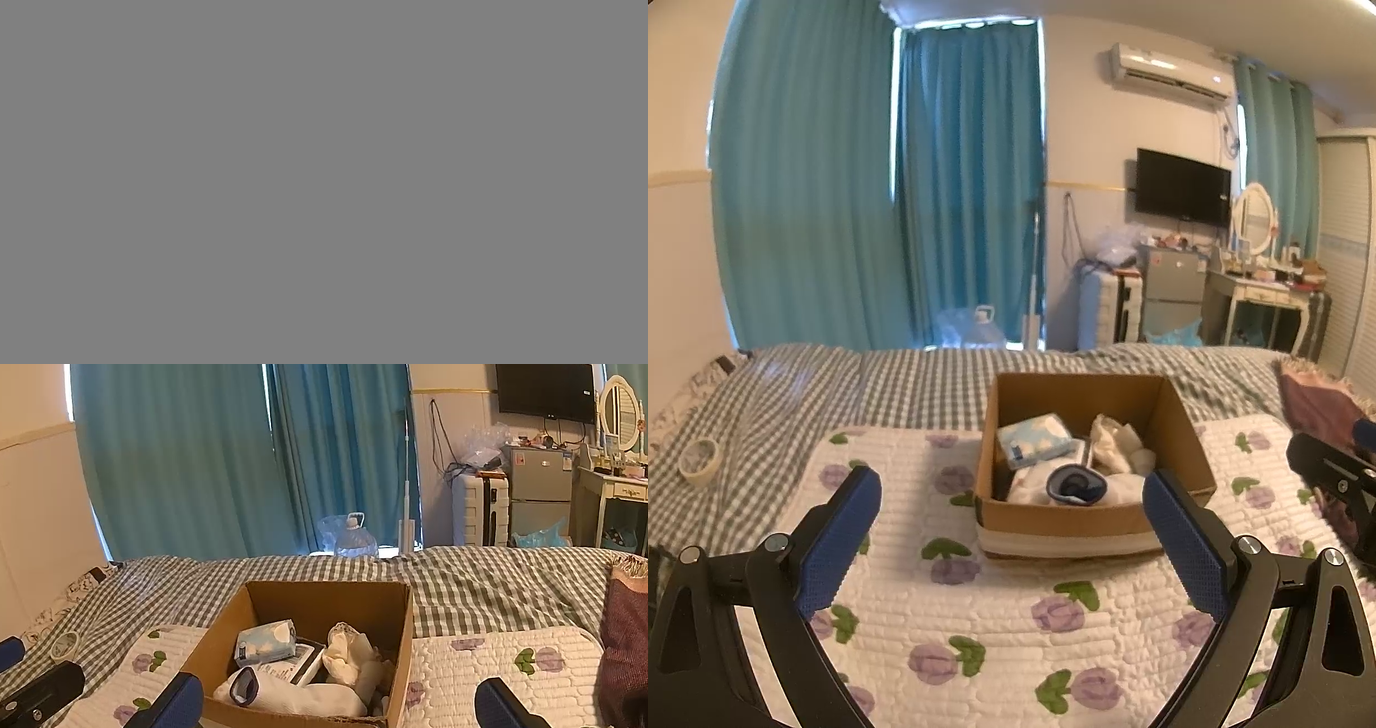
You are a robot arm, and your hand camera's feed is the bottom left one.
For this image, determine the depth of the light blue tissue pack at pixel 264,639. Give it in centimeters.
37.4 cm.
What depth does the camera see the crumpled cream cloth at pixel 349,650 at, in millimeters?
379 mm.
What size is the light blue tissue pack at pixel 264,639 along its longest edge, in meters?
0.077 m.
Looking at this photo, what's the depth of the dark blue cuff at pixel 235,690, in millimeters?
291 mm.
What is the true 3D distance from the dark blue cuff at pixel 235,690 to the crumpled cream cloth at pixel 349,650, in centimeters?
14.4 cm.
